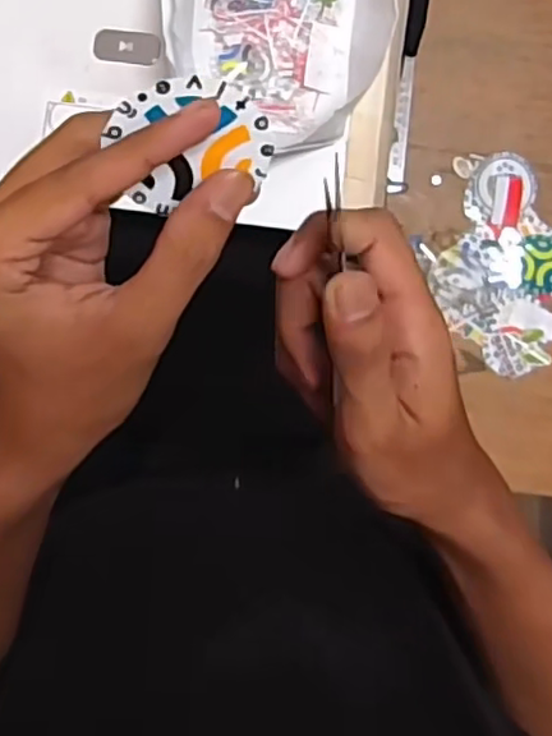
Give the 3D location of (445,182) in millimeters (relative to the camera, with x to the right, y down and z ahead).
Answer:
(161, -179, 718)

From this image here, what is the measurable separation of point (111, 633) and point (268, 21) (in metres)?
0.40

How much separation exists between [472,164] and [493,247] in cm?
8.1

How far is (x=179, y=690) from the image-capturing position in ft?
1.45

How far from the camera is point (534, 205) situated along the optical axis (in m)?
0.72

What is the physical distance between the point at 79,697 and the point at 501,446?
0.47 m

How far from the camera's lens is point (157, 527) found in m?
0.46

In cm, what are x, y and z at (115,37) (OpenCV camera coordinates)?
(-11.9, -24.5, 52.3)

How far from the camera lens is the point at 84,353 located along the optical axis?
24.5cm

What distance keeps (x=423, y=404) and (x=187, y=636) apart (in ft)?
0.71

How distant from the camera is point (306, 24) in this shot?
0.52m

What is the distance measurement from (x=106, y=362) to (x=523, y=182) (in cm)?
57.6

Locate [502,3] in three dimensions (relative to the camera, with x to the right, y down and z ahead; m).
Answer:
(0.222, -0.353, 0.699)

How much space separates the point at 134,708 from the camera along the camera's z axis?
0.43 metres

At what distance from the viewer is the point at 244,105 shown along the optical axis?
0.752 feet

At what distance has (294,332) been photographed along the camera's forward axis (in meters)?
0.31

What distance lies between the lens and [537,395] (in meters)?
0.75
